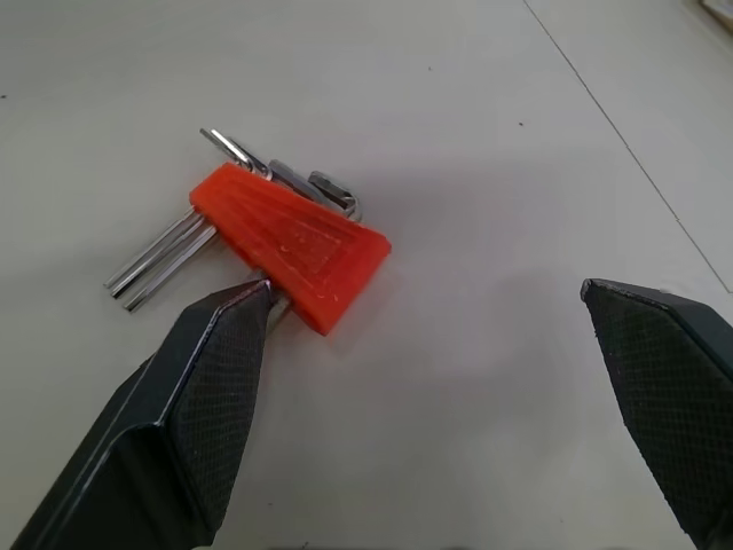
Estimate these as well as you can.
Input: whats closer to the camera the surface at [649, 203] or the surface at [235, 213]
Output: surface at [235, 213]
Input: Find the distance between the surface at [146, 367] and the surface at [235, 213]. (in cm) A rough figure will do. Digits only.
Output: 6
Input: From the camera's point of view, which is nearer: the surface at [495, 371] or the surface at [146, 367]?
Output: surface at [146, 367]
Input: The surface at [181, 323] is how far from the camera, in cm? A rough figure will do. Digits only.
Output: 7
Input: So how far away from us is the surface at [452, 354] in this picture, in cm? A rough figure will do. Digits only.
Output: 12
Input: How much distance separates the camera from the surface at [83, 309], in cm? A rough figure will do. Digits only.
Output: 11
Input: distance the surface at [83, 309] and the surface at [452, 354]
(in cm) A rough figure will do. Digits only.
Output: 10
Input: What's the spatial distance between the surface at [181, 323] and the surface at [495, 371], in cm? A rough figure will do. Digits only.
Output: 8
